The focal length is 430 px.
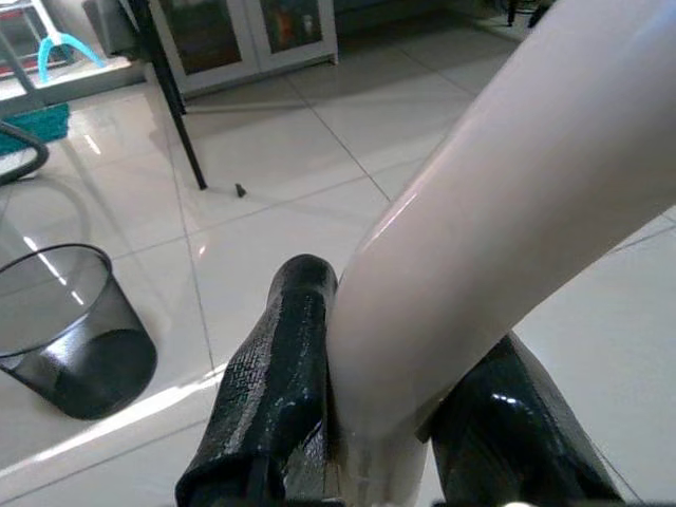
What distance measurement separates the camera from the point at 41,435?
0.788 m

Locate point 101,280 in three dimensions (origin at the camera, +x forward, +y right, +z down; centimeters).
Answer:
(76.0, -42.0, 5.3)

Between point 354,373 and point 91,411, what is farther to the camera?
point 91,411

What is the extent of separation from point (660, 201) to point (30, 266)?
36.64 inches

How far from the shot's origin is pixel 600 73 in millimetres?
67

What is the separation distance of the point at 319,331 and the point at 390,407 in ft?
0.051

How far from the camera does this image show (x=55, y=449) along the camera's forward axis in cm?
76.8

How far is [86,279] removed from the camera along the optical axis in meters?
0.757

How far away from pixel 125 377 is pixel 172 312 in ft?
0.638

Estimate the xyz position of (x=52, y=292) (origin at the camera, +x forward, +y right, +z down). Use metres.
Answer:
(0.764, -0.511, 0.074)

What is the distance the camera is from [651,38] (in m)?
0.062

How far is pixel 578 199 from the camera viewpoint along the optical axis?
76 millimetres

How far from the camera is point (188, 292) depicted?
3.233ft

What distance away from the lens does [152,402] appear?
0.808m

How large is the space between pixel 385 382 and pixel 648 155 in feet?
0.186

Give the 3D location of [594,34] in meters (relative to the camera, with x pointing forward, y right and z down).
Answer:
(0.066, 0.039, -0.033)

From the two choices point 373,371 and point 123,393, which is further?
point 123,393

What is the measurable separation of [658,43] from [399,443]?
0.235 feet

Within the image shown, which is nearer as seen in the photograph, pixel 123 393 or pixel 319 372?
pixel 319 372

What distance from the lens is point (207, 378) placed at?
32.54 inches

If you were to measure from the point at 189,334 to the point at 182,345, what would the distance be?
0.028m
